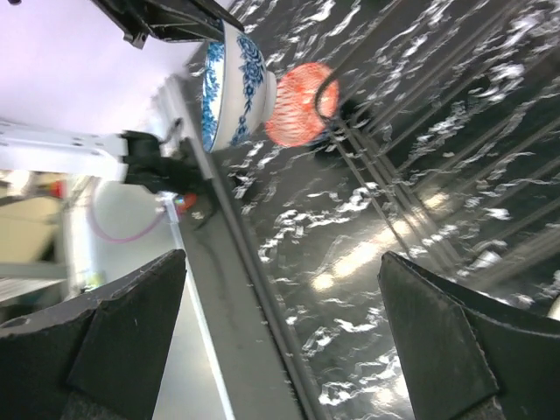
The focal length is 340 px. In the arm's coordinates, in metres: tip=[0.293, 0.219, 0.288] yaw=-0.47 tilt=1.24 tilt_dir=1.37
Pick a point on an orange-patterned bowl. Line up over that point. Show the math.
Orange-patterned bowl: pixel (294, 124)
Where the gripper would land: (443, 288)
Error right in the image ≈ -0.171 m
Error up in the image ≈ 0.246 m
Image right, in the arm's axes = (cos(yaw), sin(yaw)) = (cos(-0.47), sin(-0.47)) = (0.892, -0.453)
Image up, in the arm's axes = (-sin(yaw), cos(yaw)) = (0.453, 0.892)
Move = error right · image right + error up · image up = -0.171 · (0.892, -0.453) + 0.246 · (0.453, 0.892) = (-0.041, 0.297) m
Target = tip + move = (0.293, 0.219) + (-0.041, 0.297) = (0.252, 0.516) m
Length of the move = √((-0.041)² + 0.297²) = 0.300 m
Lined up already (within 0.02 m)? 0.300 ≥ 0.02, so no
